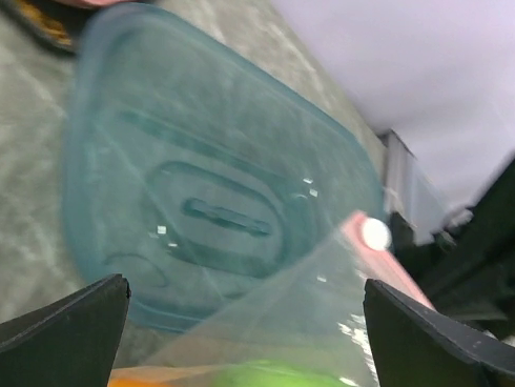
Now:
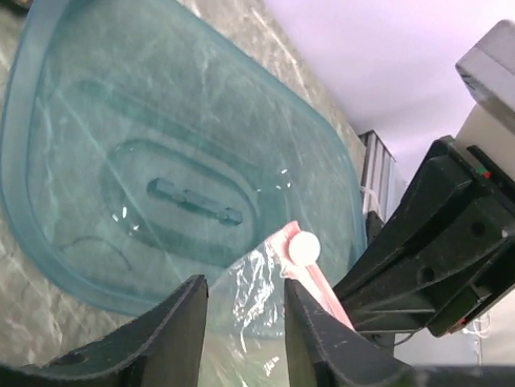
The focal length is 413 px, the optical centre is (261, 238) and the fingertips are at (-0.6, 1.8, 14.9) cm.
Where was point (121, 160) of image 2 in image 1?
[158, 183]
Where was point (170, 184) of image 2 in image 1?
[203, 202]
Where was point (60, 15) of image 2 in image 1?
[103, 55]
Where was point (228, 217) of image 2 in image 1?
[257, 229]
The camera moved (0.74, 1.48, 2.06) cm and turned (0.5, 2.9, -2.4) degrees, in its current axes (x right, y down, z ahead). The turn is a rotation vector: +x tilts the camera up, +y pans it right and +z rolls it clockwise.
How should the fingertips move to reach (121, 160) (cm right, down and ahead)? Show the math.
In image 1: (158, 183)
Lens distortion: small
Corrected for the turn = (158, 183) rotated by (-0.5, -2.9, 2.4) degrees = (138, 181)
Disparity in y = 181 - 160 = 21 px
Pixels from centre = 181 - 238 = -57 px
Depth = (focal length · move down - pixels from centre · move ahead) / disparity = (413 · 1.48 - (-57) · 2.06) / 21 = (611.24 - (-117.42)) / 21 = 728.66 / 21 = 34.7 cm
Right of the camera = (x - centre x) · depth / focal length = (121 - 261) · 34.7 / 413 = -11.8 cm
Down from the camera = (y - centre y) · depth / focal length = (160 - 238) · 34.7 / 413 = -6.6 cm
Offset = (right, down, depth) - fingertips = (-11.8, -6.6, 34.7) - (-0.6, 1.8, 14.9) = (-11.2, -8.4, 19.8) cm
Would the fingertips close on that exact spot? no
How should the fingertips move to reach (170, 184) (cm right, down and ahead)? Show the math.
In image 1: (203, 202)
Lens distortion: small
Corrected for the turn = (203, 202) rotated by (-0.5, -2.9, 2.4) degrees = (183, 202)
Disparity in y = 202 - 184 = 18 px
Pixels from centre = 202 - 238 = -36 px
Depth = (focal length · move down - pixels from centre · move ahead) / disparity = (413 · 1.48 - (-36) · 2.06) / 18 = (611.24 - (-74.16)) / 18 = 685.4 / 18 = 38.1 cm
Right of the camera = (x - centre x) · depth / focal length = (170 - 261) · 38.1 / 413 = -8.4 cm
Down from the camera = (y - centre y) · depth / focal length = (184 - 238) · 38.1 / 413 = -5.0 cm
Offset = (right, down, depth) - fingertips = (-8.4, -5.0, 38.1) - (-0.6, 1.8, 14.9) = (-7.8, -6.8, 23.2) cm
Would the fingertips close on that exact spot? no
